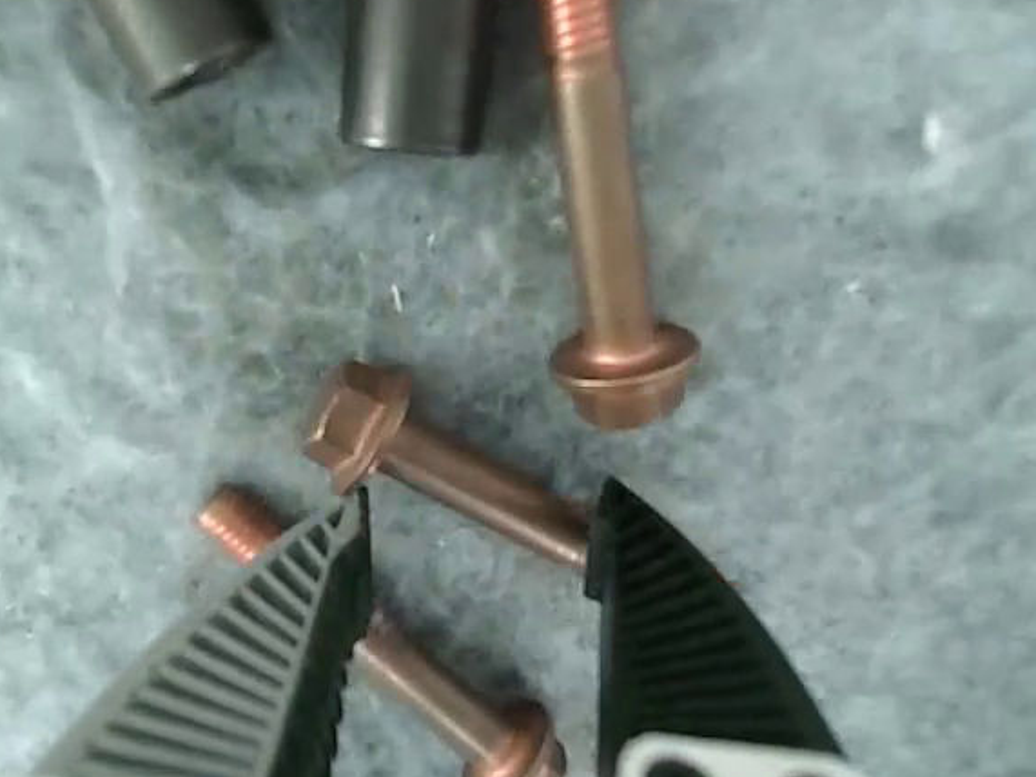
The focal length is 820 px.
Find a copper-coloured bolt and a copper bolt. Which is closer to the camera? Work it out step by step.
Copper-coloured bolt: at (626, 363), depth: about 11.4 cm
Copper bolt: at (510, 748), depth: about 13.9 cm
Depths: 11.4 < 13.9
Closer: copper-coloured bolt
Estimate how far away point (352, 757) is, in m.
0.15
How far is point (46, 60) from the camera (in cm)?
10.8
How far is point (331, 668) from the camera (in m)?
0.10
